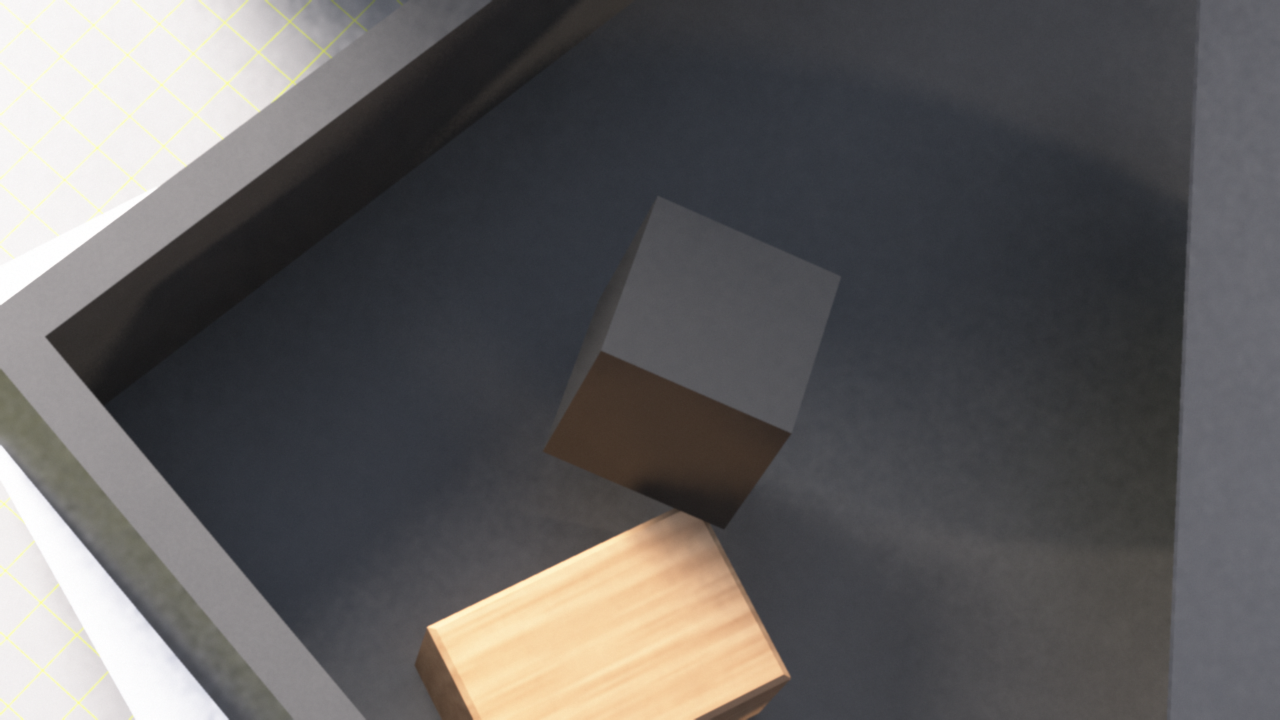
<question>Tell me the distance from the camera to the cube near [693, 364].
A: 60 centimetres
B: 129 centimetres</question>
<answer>A</answer>
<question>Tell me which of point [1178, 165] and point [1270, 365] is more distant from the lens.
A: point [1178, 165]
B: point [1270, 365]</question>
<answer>A</answer>
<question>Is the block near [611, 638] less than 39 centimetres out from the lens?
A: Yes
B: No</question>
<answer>B</answer>
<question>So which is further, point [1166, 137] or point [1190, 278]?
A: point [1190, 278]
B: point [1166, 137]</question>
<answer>B</answer>
